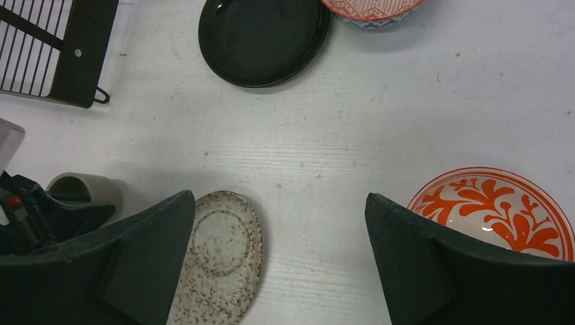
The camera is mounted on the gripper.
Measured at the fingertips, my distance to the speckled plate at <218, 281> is twenty-one centimetres.
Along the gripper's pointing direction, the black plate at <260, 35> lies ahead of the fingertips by twenty-four centimetres.
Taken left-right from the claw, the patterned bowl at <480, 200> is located seventeen centimetres to the right.
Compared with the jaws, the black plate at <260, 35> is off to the left.
